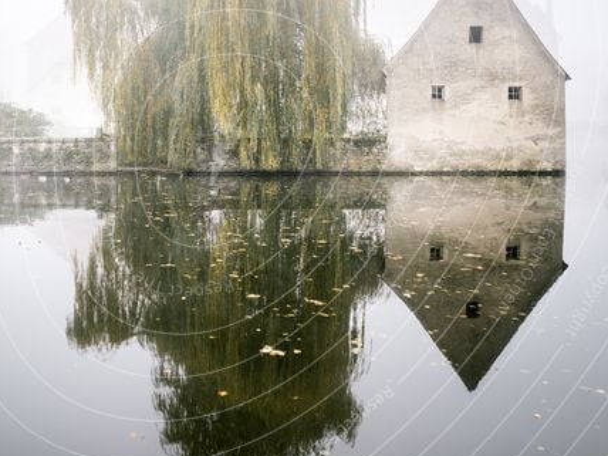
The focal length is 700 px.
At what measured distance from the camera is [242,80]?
16.7 m

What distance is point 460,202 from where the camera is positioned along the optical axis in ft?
46.5

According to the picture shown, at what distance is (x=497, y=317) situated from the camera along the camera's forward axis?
233 inches

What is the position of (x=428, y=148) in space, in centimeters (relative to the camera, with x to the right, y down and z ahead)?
(353, -230, 2055)

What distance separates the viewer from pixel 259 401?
4106mm

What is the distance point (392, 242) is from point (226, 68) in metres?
8.89

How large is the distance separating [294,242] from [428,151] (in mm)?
12305

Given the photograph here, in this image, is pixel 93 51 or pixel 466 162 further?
pixel 466 162

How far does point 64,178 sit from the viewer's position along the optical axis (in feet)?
65.7

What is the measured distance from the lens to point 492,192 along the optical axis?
52.8 ft

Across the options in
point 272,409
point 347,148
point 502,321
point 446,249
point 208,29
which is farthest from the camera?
point 347,148

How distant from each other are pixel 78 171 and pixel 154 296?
15.8 m

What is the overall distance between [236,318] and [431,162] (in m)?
15.8

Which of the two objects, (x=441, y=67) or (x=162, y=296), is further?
(x=441, y=67)

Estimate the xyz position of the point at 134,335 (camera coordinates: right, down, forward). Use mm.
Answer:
(-1289, 819, 5282)

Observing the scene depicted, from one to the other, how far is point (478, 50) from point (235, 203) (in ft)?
34.9

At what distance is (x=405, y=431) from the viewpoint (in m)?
3.89

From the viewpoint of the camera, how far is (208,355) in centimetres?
483

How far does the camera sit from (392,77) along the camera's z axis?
2037 cm

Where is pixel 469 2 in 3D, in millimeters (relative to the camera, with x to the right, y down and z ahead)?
(4689, -6454, 20313)

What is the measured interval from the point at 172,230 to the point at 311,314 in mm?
4745

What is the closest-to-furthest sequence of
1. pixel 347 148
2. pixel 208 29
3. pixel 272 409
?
pixel 272 409 → pixel 208 29 → pixel 347 148
